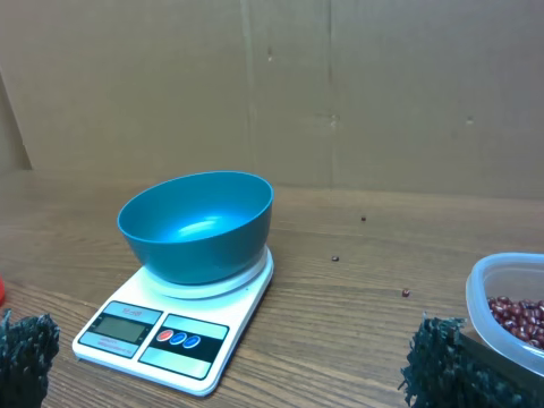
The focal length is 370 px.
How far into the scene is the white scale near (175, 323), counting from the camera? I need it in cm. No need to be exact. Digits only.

34

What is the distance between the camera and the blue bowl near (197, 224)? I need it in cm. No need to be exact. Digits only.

46

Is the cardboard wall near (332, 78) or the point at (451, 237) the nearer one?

point at (451, 237)

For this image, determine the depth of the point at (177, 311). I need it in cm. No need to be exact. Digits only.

36

